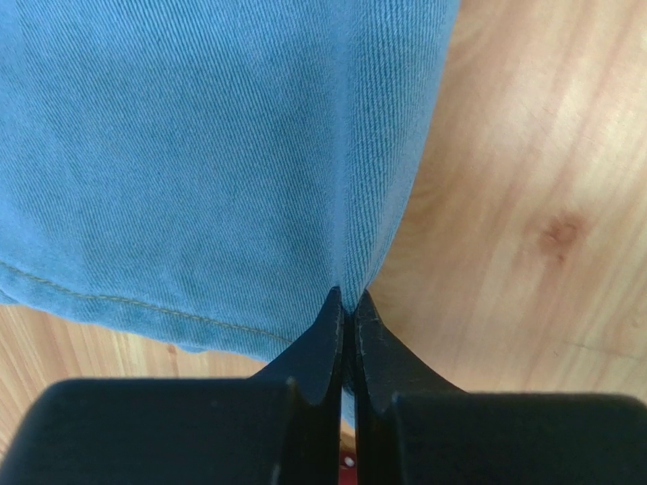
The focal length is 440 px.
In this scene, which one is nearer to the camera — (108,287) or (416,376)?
(416,376)

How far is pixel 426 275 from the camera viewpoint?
147 millimetres

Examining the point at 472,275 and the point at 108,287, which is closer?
the point at 472,275

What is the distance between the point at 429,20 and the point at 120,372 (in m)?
0.193

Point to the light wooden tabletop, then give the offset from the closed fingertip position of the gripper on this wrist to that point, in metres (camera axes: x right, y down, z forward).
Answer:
(586, 213), offset (0.068, -0.029, -0.024)

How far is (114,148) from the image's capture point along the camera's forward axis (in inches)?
5.83

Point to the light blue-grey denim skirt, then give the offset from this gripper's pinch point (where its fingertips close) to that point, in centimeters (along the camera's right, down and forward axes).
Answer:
[170,152], offset (-5.9, -4.9, -0.4)

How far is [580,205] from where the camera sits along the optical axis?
0.124m

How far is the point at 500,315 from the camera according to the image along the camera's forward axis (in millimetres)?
148

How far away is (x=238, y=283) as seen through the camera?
16.2cm

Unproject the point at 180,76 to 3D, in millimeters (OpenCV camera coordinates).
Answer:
(-42, -49, 132)

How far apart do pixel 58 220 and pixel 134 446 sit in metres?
0.159

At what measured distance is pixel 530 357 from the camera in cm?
15.4

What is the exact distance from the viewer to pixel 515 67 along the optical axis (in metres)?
0.111

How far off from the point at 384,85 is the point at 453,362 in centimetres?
10.6

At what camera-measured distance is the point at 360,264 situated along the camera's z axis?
129mm

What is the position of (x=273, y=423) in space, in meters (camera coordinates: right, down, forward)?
(-0.004, 0.013, 0.033)

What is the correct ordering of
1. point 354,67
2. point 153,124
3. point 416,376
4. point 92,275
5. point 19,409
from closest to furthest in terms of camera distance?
point 416,376
point 354,67
point 153,124
point 92,275
point 19,409

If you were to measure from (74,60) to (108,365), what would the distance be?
0.133 meters
